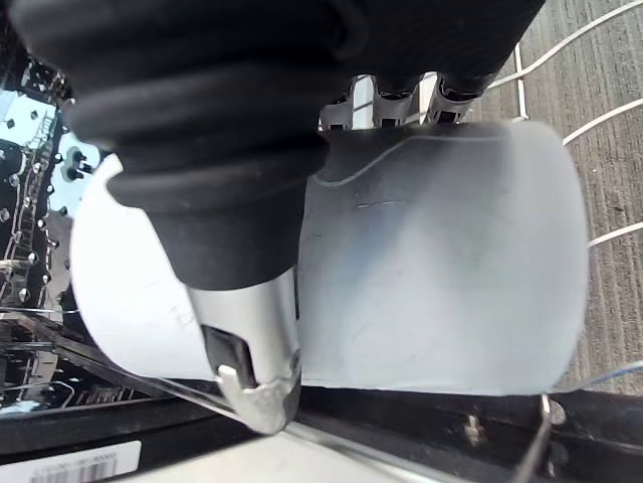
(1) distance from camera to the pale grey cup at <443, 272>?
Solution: 7.6 centimeters.
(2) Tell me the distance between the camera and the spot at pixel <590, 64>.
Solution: 55.1 centimeters.
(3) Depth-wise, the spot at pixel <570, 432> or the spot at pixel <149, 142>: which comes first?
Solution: The spot at pixel <149, 142>.
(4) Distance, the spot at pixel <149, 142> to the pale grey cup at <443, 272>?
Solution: 6.8 centimeters.
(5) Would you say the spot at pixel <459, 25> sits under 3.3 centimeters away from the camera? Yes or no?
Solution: No.
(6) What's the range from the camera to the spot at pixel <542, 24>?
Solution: 62.6 centimeters.
